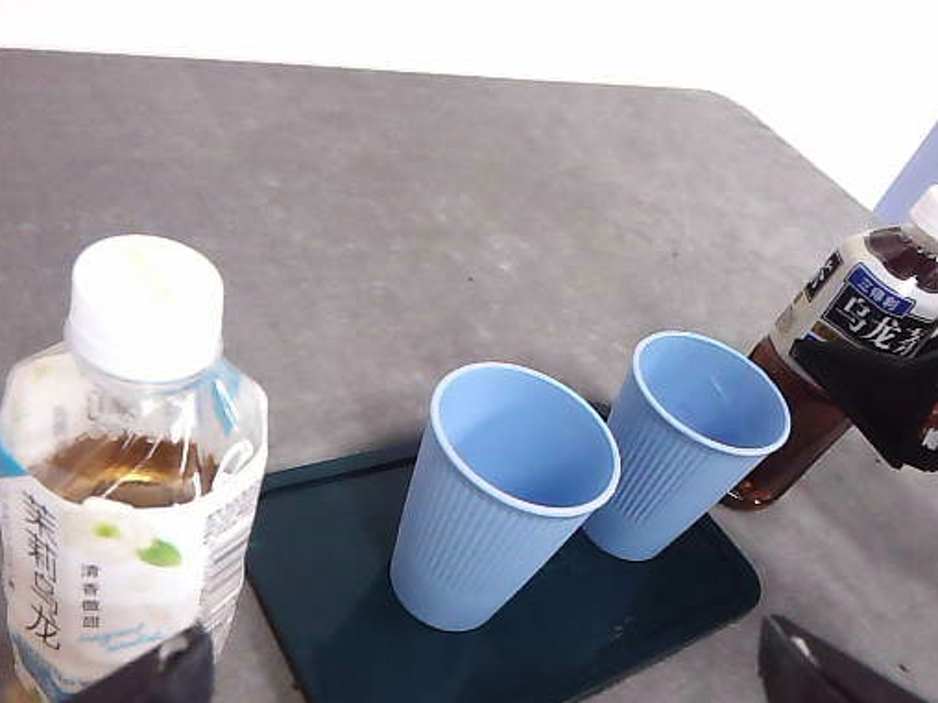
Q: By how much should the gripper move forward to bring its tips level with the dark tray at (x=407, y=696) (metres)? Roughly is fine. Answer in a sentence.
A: The dark tray at (x=407, y=696) lies ahead of the gripper tips, along the gripper axis, by 0.20m.
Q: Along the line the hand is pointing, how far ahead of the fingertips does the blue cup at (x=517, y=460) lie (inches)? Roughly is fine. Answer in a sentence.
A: For the fingertips to be even with the blue cup at (x=517, y=460), the arm must advance 10in.
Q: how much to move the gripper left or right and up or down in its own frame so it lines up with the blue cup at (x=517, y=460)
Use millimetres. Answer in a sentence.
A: To line the gripper up with the blue cup at (x=517, y=460) in its own frame, it should move 13mm right and 73mm down.
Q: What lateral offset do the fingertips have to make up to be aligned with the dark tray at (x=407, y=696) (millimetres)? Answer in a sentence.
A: The lateral move that lines the hand up with the dark tray at (x=407, y=696) is 37mm left.
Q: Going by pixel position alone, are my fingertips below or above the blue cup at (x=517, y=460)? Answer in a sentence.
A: In the shot, the fingertips are below the blue cup at (x=517, y=460).
